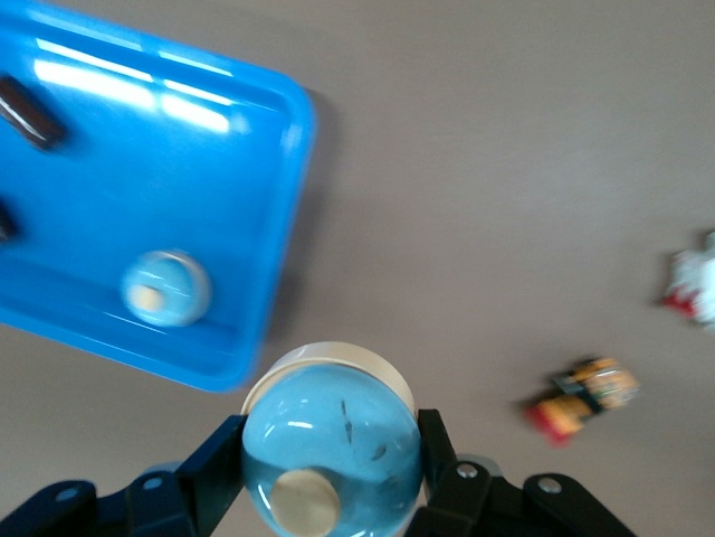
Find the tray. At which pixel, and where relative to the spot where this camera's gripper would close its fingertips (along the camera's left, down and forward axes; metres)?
(168, 168), offset (0.151, -0.145, 0.198)

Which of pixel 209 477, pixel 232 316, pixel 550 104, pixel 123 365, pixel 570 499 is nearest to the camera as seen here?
pixel 570 499

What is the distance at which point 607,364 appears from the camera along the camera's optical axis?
33.9cm

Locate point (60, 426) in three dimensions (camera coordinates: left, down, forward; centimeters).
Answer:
(30.0, 15.7, 42.9)

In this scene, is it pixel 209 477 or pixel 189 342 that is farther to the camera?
pixel 189 342

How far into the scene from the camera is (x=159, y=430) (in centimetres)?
41.7

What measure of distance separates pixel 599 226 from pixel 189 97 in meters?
0.34

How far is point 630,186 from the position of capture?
0.33m

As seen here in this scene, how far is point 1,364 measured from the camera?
0.42 m

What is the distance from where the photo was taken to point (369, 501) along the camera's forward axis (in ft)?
0.40

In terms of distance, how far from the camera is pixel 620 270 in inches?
13.43

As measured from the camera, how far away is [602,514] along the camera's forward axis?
0.09 metres

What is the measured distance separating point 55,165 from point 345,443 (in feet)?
1.28

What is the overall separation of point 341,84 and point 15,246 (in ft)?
1.08

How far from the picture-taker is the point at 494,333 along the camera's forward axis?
14.27 inches

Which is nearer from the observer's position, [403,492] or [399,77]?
[403,492]

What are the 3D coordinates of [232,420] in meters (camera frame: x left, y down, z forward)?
(0.043, 0.051, 0.147)

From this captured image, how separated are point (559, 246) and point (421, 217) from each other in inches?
4.39
